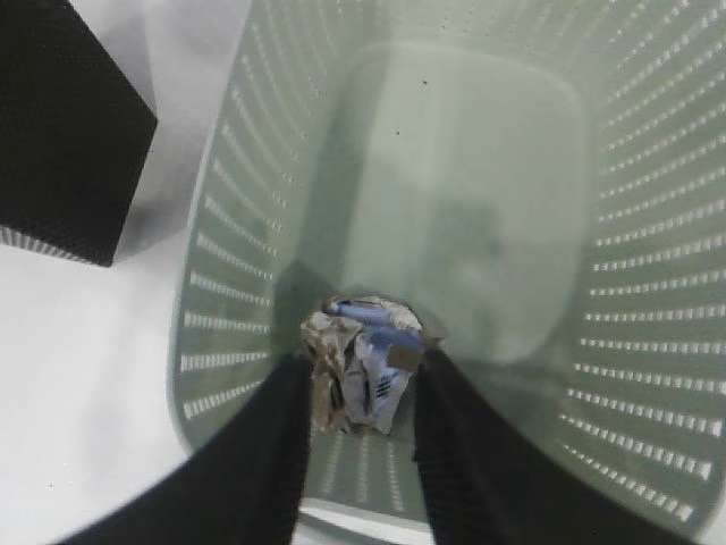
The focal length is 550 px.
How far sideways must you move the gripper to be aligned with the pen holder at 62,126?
Left by 93 mm

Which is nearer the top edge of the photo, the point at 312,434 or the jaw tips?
The jaw tips

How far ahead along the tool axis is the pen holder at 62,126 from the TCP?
Approximately 83 mm

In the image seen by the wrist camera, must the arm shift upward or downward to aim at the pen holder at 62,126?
Up

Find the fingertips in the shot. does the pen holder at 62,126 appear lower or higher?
Higher

